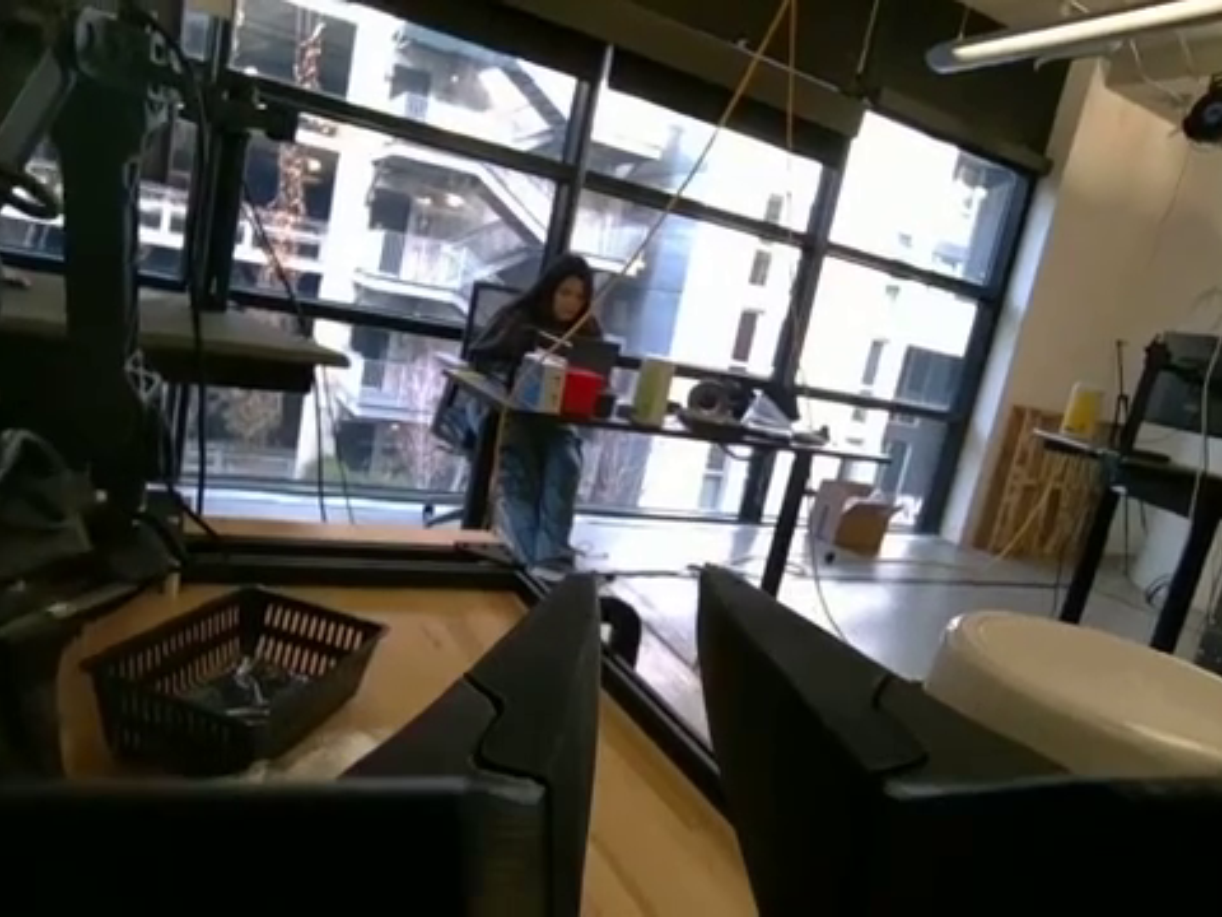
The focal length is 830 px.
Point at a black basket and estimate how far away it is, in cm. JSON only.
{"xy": [255, 625], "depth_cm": 57.2}
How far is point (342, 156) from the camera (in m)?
3.293
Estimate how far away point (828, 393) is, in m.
4.452
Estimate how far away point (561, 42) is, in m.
3.493
